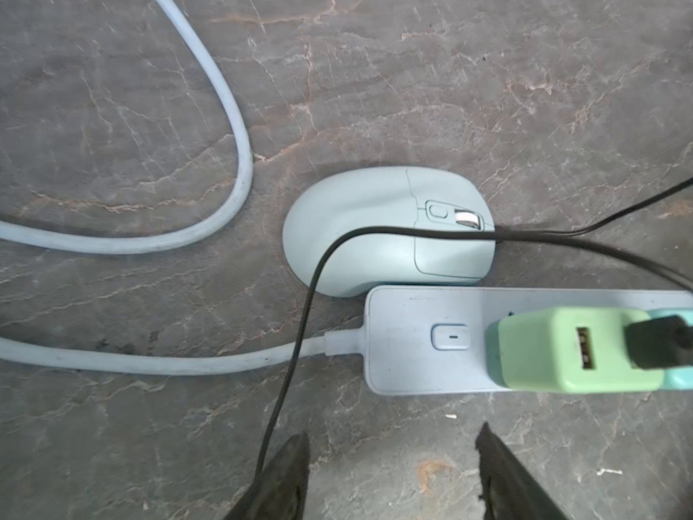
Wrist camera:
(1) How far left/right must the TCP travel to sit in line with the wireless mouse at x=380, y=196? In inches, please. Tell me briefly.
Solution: Maybe 0.2 in to the left.
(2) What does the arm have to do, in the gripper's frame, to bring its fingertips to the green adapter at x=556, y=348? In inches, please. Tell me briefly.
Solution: 2.0 in to the right, 0.9 in up and 0.6 in forward.
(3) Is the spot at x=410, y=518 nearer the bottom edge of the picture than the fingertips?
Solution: Yes.
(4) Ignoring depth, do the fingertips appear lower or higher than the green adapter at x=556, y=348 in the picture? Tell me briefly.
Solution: In the picture, the fingertips appear lower than the green adapter at x=556, y=348.
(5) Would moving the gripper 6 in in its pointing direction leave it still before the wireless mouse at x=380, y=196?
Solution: No.
